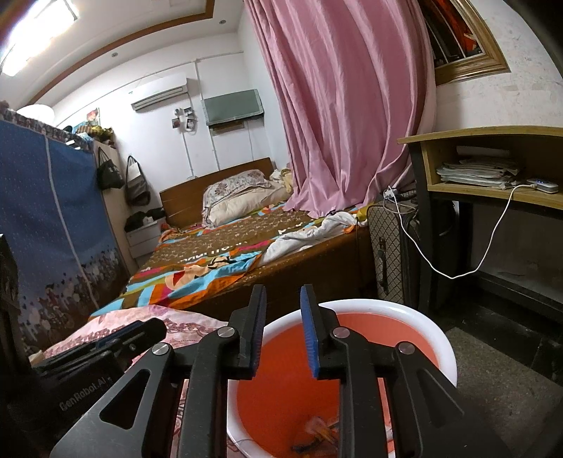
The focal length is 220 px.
[INFO] relative depth point 187,155 wrt point 446,260 (centimeters): 177
[INFO] relative depth point 122,92 wrt point 108,183 (centimeters): 35
[INFO] relative depth point 138,188 wrt point 408,234 (centimeters): 155
[INFO] depth reading for point 436,177 (centimeters): 44
[INFO] point 408,234 → point 187,155 length (centimeters): 250
